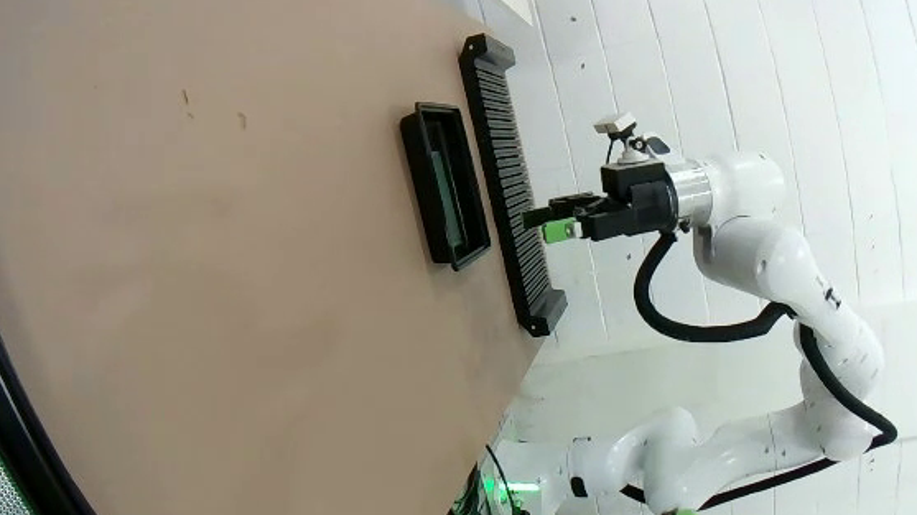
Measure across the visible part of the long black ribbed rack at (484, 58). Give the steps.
Physical span ≈ 47.5 cm
Opposite edges: (481, 35), (545, 335)
Apparent span = √((545 − 481)² + (335 − 35)²) = 307 px
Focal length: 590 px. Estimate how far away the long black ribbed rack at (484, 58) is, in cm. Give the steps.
Depth = focal length × physical span / apparent span = 590 × 47.5 / 307 = 91.3 cm
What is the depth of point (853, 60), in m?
1.653
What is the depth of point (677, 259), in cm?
200.8
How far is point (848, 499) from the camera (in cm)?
210.4
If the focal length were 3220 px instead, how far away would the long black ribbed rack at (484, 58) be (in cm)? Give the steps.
Depth = focal length × physical span / apparent span = 3220 × 47.5 / 307 = 498.2 cm
